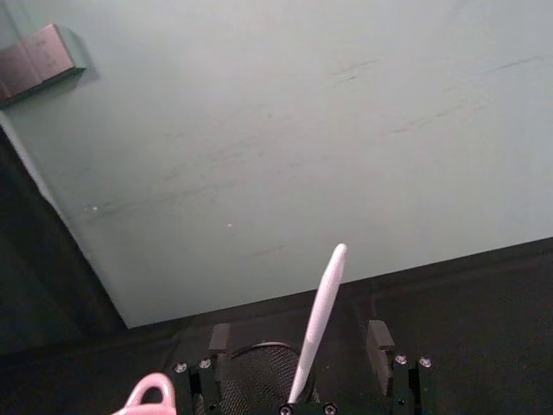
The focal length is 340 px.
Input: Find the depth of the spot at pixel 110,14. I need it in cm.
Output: 69 centimeters
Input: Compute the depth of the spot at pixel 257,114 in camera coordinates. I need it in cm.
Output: 72 centimeters
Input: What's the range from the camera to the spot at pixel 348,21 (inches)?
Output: 25 inches
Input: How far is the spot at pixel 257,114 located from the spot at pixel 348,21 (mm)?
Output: 251 millimeters
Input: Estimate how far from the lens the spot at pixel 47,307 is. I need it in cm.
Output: 84 centimeters
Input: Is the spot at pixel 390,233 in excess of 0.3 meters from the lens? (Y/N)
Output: Y
